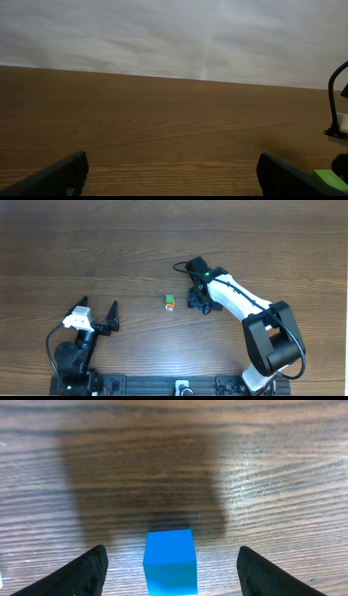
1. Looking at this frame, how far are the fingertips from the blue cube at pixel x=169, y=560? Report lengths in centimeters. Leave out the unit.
1.5
